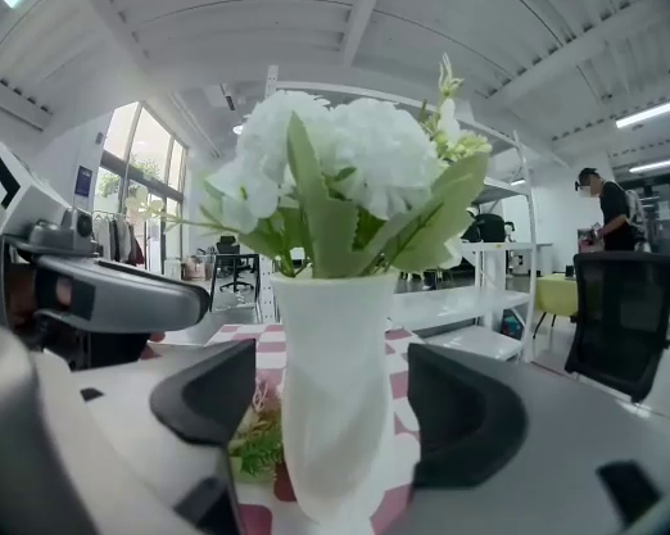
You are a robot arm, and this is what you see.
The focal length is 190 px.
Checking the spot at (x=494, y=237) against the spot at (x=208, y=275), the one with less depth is the spot at (x=494, y=237).
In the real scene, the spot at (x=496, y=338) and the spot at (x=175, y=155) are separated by 7.7 m, point to point.
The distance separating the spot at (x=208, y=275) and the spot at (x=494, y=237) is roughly 6.0 m.
